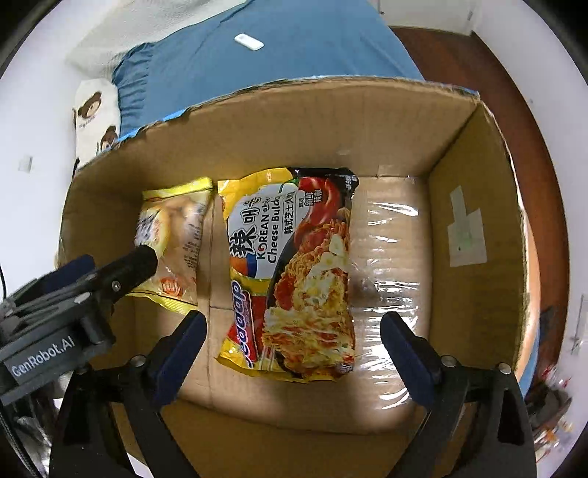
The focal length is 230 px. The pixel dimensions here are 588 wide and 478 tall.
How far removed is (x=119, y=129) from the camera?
0.724 meters

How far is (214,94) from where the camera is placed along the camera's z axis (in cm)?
63.9

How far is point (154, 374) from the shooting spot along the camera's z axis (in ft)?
0.194

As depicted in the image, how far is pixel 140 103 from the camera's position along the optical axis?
2.311ft

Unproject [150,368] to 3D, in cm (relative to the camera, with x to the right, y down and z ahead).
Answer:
(-5.1, 4.3, 6.2)

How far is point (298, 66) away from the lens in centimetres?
51.4

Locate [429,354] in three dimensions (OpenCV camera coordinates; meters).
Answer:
(0.054, 0.041, 0.070)

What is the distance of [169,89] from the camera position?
0.674 meters

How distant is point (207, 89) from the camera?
2.113 ft

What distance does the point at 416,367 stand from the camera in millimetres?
70

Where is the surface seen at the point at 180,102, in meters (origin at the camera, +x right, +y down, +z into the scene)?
(-0.438, -0.578, 0.665)

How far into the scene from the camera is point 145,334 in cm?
23.7
